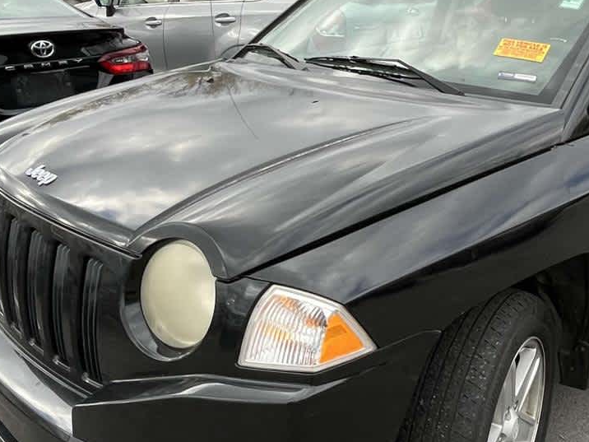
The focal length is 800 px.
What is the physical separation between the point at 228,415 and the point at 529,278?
3.10ft

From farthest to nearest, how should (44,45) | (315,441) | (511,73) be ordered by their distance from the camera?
(44,45)
(511,73)
(315,441)

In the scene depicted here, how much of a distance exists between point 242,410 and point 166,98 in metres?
1.34

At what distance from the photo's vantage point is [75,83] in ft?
16.3

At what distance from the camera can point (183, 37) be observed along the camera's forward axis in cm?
781

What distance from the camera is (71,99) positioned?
292cm

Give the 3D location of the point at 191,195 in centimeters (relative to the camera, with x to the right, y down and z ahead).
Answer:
(-23, -6, 192)

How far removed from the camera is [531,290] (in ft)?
7.18

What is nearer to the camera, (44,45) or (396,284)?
(396,284)

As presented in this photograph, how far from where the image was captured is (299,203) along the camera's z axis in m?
1.79

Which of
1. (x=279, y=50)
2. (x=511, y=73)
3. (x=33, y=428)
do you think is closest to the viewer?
(x=33, y=428)

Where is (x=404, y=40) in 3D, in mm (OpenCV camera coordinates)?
(398, -644, 2851)

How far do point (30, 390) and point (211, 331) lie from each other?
2.09 feet

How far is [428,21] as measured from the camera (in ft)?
9.39

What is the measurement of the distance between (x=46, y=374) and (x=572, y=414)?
6.36 feet

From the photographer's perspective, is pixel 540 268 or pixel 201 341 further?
pixel 540 268

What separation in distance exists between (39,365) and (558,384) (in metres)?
1.89

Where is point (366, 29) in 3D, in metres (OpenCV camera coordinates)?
(0.28, -0.73, 3.05)

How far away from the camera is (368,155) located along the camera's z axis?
1.97 metres

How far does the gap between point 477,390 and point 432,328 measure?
247 mm

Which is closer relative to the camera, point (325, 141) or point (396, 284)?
point (396, 284)

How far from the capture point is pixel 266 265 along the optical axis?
1688 millimetres

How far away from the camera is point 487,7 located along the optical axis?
107 inches
